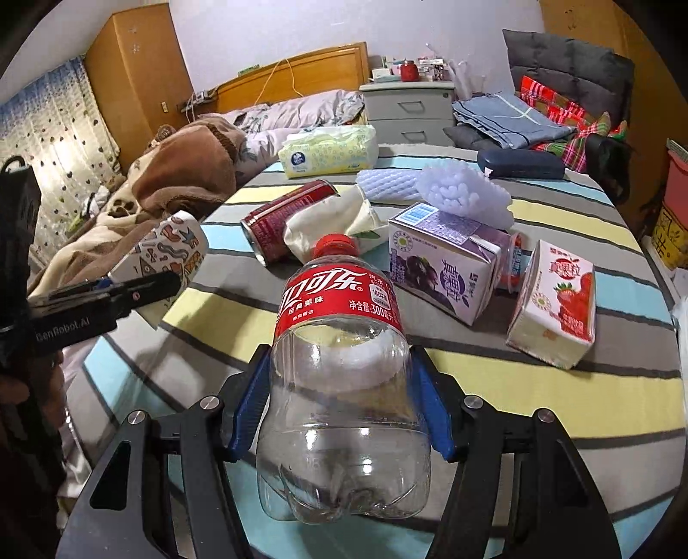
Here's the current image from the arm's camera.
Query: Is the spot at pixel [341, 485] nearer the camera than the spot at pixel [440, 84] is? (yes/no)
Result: yes
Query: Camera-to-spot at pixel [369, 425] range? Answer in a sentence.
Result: I'd say 2.9 in.
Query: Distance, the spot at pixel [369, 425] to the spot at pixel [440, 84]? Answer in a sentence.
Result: That's roughly 45.2 in.
